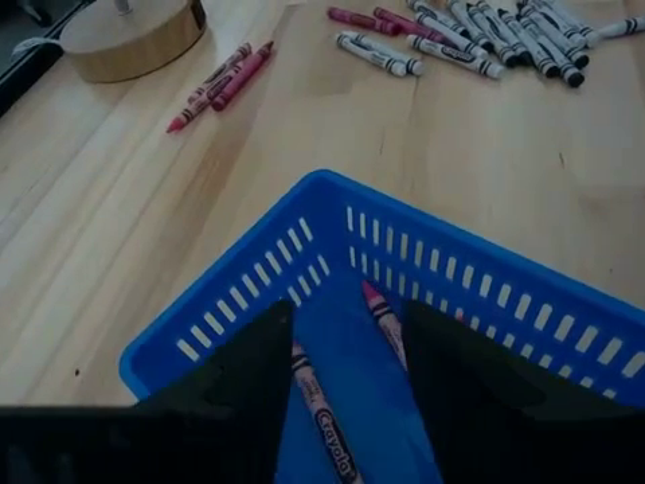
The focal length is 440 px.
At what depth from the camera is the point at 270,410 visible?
0.074 meters

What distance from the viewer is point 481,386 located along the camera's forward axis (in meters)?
0.067

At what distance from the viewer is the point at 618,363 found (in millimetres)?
137

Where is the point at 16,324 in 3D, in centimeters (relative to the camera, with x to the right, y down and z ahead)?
(-17.7, 4.8, 24.6)

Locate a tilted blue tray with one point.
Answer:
(488, 323)

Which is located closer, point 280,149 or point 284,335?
point 284,335

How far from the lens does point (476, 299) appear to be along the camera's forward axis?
16.5 centimetres

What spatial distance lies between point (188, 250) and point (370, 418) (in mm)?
142

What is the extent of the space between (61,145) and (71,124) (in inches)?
1.15

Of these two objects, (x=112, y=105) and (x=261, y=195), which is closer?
(x=261, y=195)

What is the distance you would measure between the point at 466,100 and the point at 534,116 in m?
0.043

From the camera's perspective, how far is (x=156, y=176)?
303 millimetres

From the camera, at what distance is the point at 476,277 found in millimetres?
158

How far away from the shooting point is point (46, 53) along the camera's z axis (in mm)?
454

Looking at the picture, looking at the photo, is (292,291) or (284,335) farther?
(292,291)

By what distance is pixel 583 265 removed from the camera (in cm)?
20.0

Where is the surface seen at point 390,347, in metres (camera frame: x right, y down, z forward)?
(0.029, 0.046, 0.190)

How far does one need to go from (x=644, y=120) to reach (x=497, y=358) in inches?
9.69
